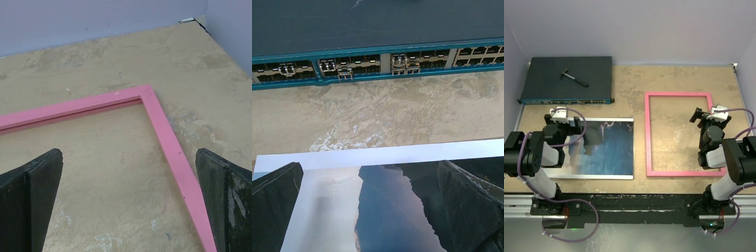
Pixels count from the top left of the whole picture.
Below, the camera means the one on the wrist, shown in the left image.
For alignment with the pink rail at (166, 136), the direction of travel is right.
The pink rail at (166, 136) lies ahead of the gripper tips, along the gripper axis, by 8.9 cm.
